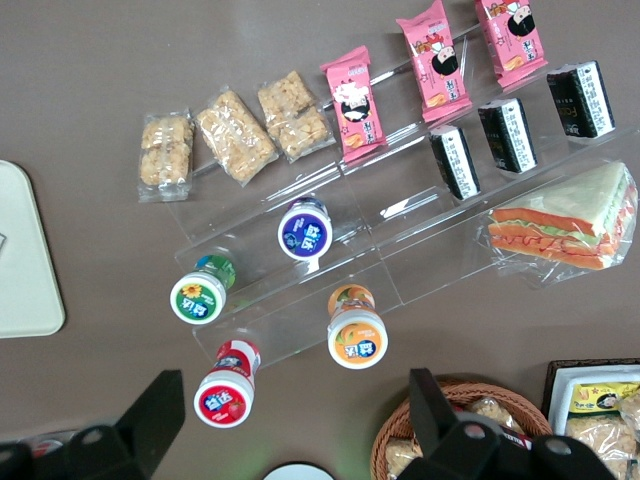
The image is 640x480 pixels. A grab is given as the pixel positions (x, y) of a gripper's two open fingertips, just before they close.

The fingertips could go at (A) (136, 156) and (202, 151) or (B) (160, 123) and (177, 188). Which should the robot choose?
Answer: A

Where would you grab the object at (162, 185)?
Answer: [[137, 156], [201, 156]]

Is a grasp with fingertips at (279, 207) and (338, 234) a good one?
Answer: Yes

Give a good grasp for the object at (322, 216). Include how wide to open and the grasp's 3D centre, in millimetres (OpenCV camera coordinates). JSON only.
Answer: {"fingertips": [[271, 222], [340, 233]], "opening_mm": 75, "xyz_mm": [-20, -13, 415]}

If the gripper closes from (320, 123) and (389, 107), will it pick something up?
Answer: Yes

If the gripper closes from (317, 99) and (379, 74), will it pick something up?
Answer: Yes

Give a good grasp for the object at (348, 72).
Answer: [[327, 117], [379, 103]]

